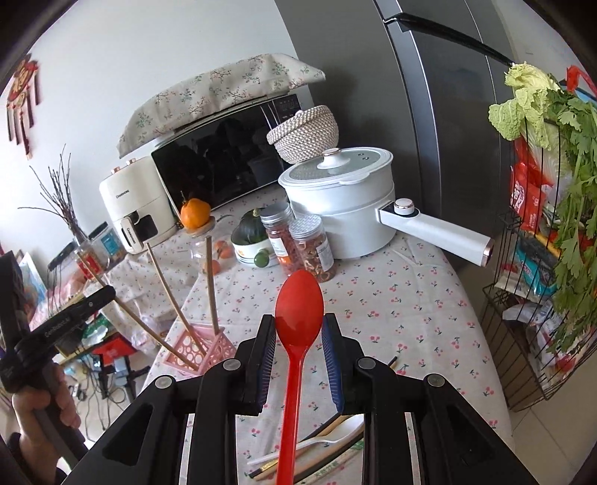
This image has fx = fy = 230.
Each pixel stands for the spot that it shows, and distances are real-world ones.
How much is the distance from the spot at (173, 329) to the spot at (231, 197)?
In the real scene, the spot at (173, 329) and the spot at (231, 197) are separated by 0.397 m, point to point.
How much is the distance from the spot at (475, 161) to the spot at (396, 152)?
In the real scene, the spot at (475, 161) and the spot at (396, 152) are separated by 0.256 m, point to point.
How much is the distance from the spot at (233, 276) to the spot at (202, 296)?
In the real scene, the spot at (233, 276) and the spot at (202, 296) are separated by 0.090 m, point to point.
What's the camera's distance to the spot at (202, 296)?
The estimated depth of the spot at (202, 296) from the camera is 0.511 m.
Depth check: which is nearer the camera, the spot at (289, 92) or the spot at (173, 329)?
From the camera's viewpoint, the closer of the spot at (289, 92) and the spot at (173, 329) is the spot at (173, 329).
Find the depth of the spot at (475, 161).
The spot at (475, 161) lies at roughly 0.479 m from the camera.
